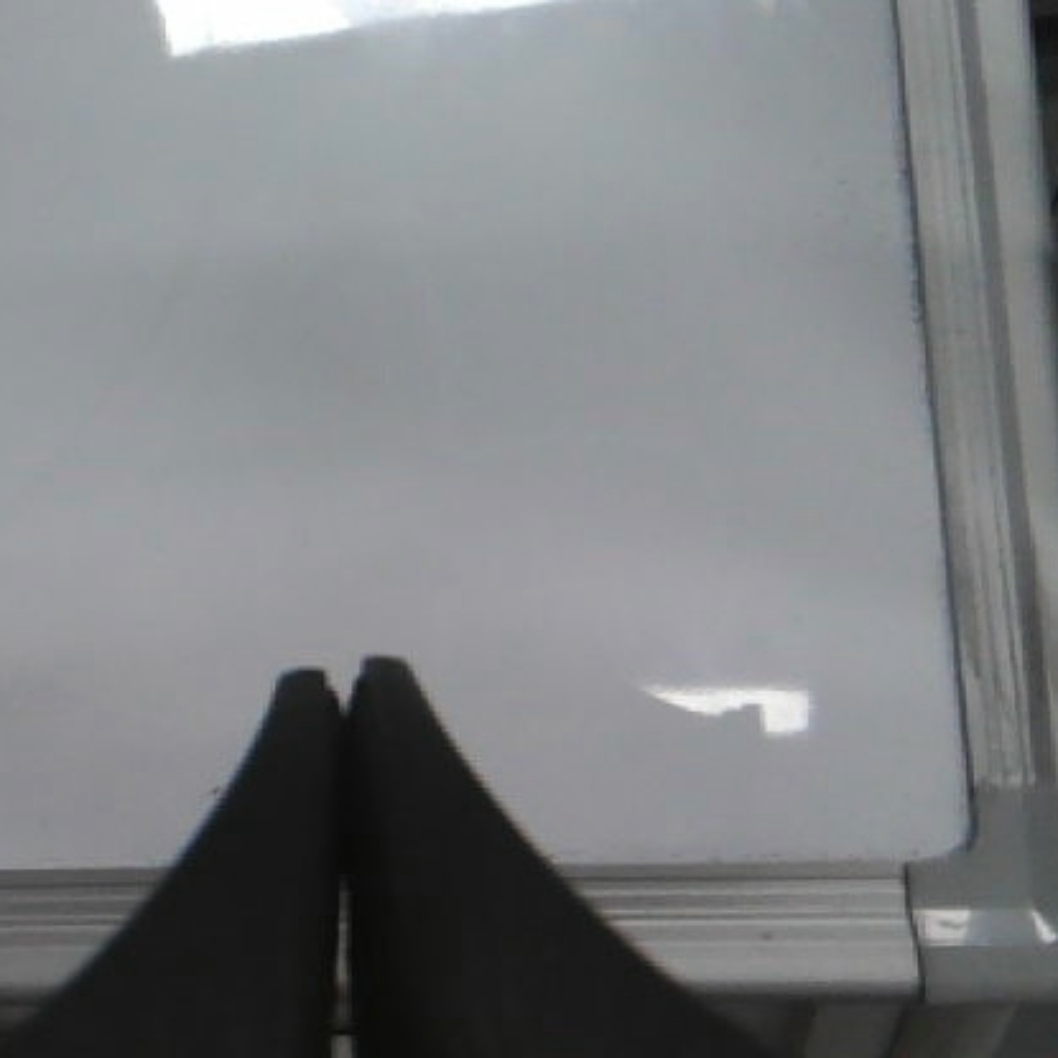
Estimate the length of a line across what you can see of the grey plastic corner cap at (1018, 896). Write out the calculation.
Physical size ~ 3.0 cm
Endpoints: (1014, 790), (1022, 999)
Apparent size = sqrt((1022 - 1014)**2 + (999 - 790)**2) = 209 px
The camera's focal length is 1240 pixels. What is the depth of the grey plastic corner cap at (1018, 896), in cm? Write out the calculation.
Depth = focal length * physical size / apparent size = 1240 * 3.0 / 209 = 17.8 cm
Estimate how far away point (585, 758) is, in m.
0.20
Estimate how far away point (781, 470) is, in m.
0.20
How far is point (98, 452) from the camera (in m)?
0.21
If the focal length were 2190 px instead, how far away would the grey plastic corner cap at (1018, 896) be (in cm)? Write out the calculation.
Depth = focal length * physical size / apparent size = 2190 * 3.0 / 209 = 31.4 cm
